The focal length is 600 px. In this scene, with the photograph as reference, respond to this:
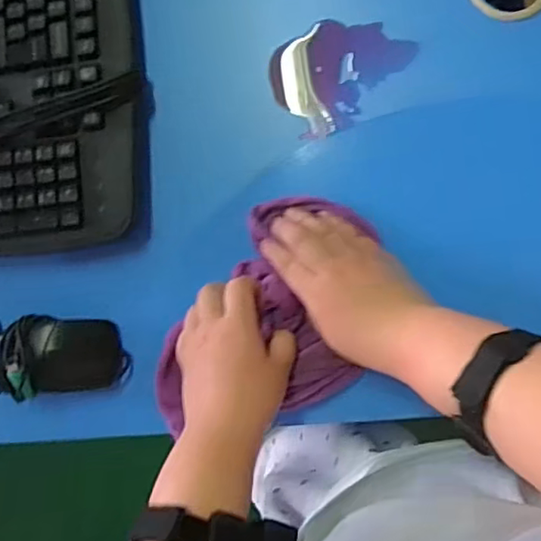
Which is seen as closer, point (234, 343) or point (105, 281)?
point (234, 343)

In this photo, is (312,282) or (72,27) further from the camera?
(72,27)

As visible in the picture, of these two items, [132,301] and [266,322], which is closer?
[266,322]

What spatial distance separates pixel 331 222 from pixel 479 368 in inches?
6.90

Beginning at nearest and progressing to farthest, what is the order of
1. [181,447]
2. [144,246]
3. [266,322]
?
[181,447], [266,322], [144,246]

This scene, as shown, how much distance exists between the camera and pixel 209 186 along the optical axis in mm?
537

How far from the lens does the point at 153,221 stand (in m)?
0.532

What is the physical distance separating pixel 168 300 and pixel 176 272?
0.026 metres

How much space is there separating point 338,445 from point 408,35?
384 mm

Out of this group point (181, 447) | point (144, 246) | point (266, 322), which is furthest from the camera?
point (144, 246)

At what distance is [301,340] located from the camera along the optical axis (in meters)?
0.488

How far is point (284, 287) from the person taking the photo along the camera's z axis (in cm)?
47.9

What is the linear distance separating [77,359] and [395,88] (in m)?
0.392

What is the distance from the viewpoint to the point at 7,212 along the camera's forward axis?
1.668 ft

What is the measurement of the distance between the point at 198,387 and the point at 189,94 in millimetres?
253

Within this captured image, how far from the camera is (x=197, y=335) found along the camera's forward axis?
471 mm

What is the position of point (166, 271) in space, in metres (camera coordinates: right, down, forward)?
(-0.091, -0.001, 0.537)

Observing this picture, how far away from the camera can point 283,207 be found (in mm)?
507

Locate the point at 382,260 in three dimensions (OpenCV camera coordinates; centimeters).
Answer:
(8.8, -0.9, 46.3)

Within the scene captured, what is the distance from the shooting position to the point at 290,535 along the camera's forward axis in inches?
16.93

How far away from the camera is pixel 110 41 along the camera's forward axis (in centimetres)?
50.2

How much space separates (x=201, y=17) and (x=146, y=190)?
164 millimetres

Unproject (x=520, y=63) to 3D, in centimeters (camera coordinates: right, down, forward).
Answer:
(21.2, -17.6, 48.4)
